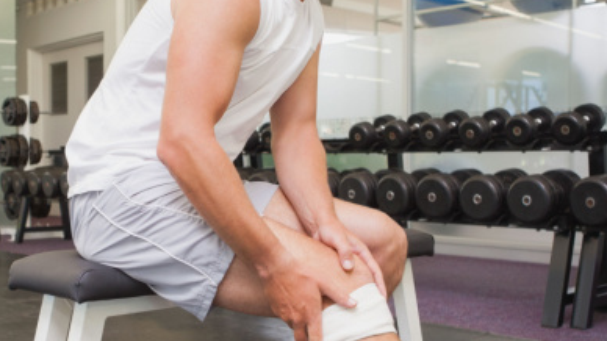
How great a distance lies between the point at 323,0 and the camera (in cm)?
594

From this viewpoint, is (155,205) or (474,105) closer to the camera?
(155,205)

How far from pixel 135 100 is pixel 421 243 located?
2.74 ft

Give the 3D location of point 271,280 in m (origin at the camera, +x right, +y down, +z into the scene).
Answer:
(-0.04, 0.15, 1.05)

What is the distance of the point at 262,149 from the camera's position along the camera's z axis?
4.53m

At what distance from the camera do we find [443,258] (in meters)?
5.02

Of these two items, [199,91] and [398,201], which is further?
[398,201]

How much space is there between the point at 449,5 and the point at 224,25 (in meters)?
4.38

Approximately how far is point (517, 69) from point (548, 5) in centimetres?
40

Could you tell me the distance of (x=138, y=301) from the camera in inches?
48.4

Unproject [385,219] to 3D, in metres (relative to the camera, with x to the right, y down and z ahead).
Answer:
(0.14, 0.08, 1.36)

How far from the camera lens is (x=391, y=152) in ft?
13.6

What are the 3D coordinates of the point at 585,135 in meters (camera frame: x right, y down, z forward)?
(1.14, -0.14, 3.39)

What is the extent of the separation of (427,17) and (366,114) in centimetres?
76

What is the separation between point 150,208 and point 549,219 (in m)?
2.31

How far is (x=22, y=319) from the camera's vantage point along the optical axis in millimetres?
2895

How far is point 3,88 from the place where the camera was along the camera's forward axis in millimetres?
6443

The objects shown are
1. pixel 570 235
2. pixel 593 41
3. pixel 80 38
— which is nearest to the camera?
pixel 570 235

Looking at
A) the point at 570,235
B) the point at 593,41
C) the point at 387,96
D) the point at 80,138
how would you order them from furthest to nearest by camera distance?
the point at 387,96, the point at 593,41, the point at 570,235, the point at 80,138

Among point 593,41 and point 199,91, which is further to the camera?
point 593,41

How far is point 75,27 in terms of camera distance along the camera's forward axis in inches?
313

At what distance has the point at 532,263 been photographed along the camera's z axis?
481 centimetres

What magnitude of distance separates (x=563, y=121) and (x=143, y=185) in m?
2.65
